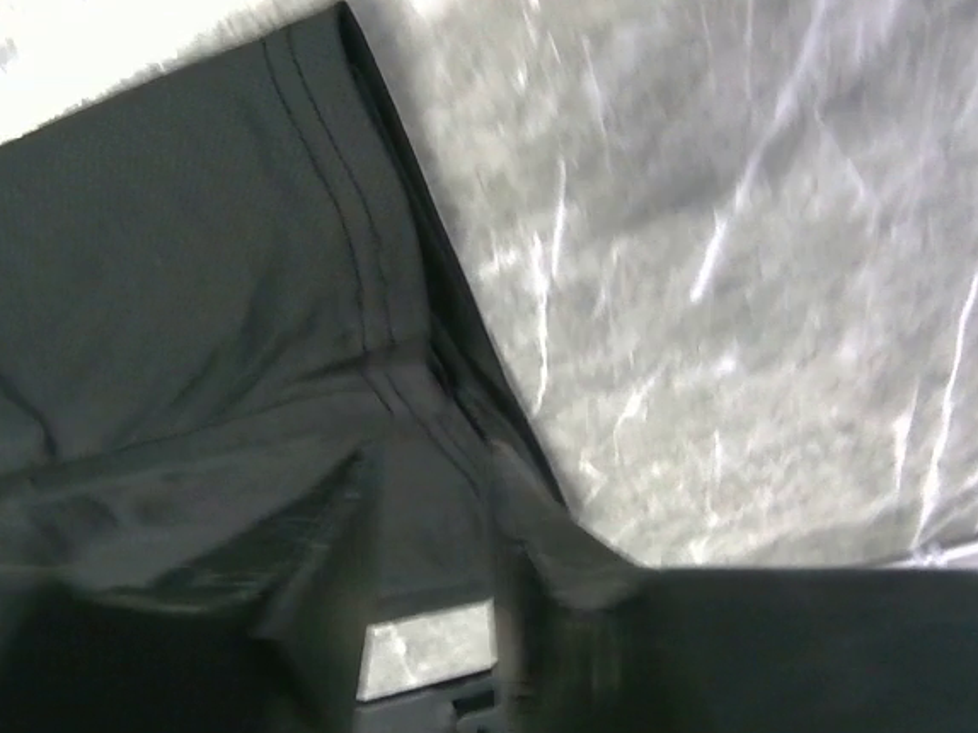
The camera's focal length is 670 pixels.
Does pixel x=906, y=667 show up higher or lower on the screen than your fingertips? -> lower
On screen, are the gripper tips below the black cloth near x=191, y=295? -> yes
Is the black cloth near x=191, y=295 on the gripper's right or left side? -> left
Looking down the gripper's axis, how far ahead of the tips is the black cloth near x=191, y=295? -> approximately 6.3 centimeters
